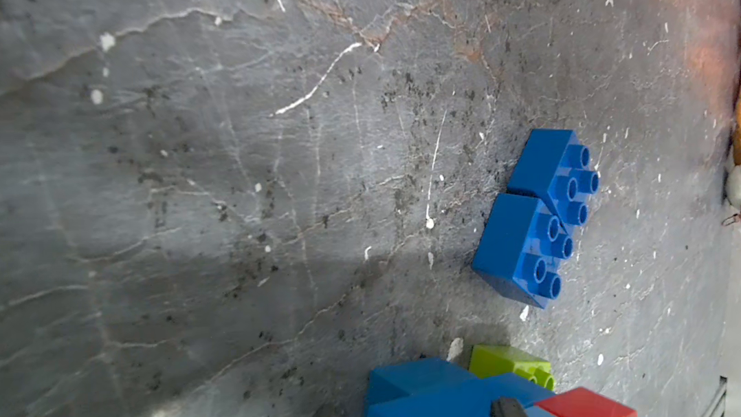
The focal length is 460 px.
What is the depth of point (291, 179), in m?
0.116
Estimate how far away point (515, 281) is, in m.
0.167
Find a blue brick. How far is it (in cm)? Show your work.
Pixel: (553, 177)
Opposite edges: (519, 157), (594, 192)
Size in the image = sqrt((594 - 519)**2 + (192 - 157)**2) = 83 px
True size ~ 3.4 cm
Depth = focal length * true size / size in the image = 460 * 3.4 / 83 = 18.8 cm
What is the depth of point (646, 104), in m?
0.313
